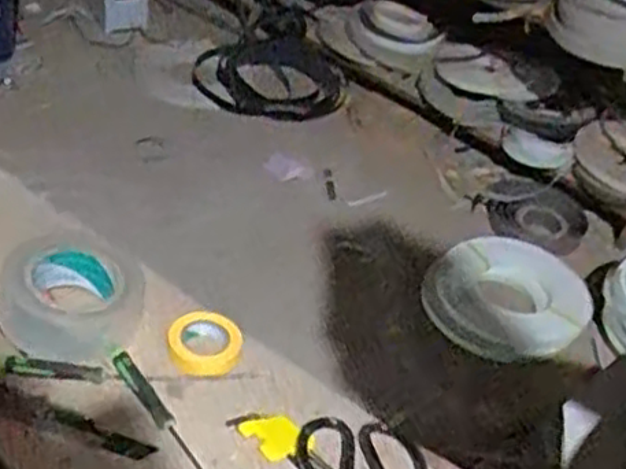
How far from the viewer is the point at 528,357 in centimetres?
222.9

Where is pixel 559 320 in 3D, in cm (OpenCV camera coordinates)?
(62.3, 21.7, 224.3)

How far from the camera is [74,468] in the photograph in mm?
670

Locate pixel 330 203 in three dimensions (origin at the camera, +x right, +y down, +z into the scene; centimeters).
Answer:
(5.1, -8.9, 253.0)

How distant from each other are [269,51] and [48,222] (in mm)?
2132

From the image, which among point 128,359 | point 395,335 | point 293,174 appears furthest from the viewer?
point 293,174

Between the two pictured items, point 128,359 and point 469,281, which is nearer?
point 128,359

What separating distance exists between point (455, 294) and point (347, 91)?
0.797m

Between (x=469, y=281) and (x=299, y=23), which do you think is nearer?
(x=469, y=281)

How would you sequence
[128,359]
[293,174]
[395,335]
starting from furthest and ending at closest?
1. [293,174]
2. [395,335]
3. [128,359]

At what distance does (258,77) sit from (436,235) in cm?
79.3

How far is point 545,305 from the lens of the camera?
2.272 metres

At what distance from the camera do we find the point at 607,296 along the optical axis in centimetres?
220.2

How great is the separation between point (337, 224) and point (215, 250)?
361 millimetres

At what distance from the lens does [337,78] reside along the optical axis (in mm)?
2830

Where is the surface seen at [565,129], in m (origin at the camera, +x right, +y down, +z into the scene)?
(0.738, -0.307, 2.600)

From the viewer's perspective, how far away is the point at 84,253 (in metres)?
0.801

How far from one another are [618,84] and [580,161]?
0.829ft

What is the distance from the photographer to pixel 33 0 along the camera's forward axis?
2.645 metres

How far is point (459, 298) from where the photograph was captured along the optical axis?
7.649 feet

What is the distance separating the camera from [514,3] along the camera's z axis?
2492 mm

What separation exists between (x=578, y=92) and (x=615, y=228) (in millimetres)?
444

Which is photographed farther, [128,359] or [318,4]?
[318,4]
